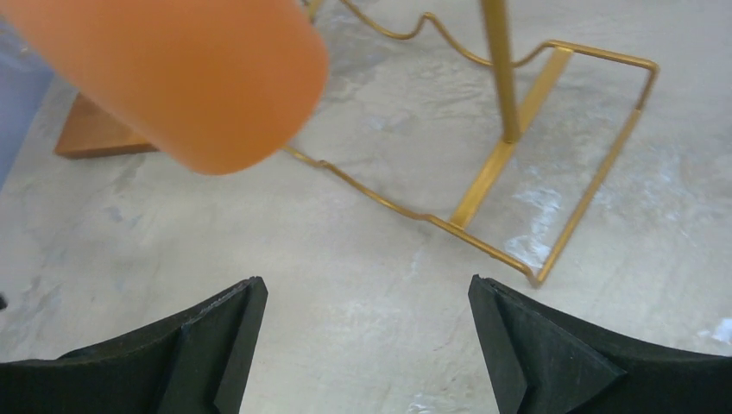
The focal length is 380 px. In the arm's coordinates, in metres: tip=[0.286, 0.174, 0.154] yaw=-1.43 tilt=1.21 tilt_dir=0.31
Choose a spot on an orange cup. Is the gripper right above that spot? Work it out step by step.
Orange cup: pixel (205, 69)
Where the gripper would land: (447, 311)
Error right in the picture: about -0.026 m
Error up in the picture: about 0.056 m
Picture right, in the arm's axes = (cos(yaw), sin(yaw)) = (cos(-1.43), sin(-1.43)) = (0.140, -0.990)
Picture up, in the arm's axes = (-sin(yaw), cos(yaw)) = (0.990, 0.140)
Move = error right * picture right + error up * picture up = -0.026 * (0.140, -0.990) + 0.056 * (0.990, 0.140) = (0.052, 0.034) m
Target = tip + move = (0.286, 0.174) + (0.052, 0.034) = (0.338, 0.208) m
Distance to move = sqrt(0.052^2 + 0.034^2) = 0.062 m
Lined up (within 0.02 m)? 0.062 >= 0.02, so no
